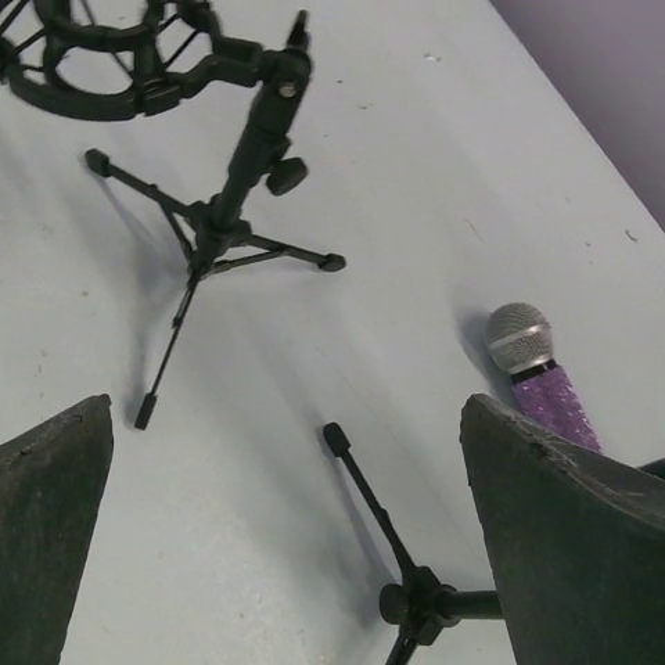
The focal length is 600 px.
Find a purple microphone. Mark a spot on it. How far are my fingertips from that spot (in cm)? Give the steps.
Where the fingertips would meet: at (286, 409), depth ≈ 14.9 cm
Purple microphone: at (518, 326), depth ≈ 44.8 cm
Ahead = object depth - fingertip depth = 44.8 - 14.9 = 29.9 cm
Right of the fingertips ≈ 17.2 cm
Down from the fingertips ≈ -2.4 cm
Distance = √(ahead² + right² + down²) = √(29.9² + 17.2² + (-2.4)²) = 34.6 cm
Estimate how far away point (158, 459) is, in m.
0.358
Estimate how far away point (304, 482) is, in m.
0.385
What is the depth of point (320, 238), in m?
0.469
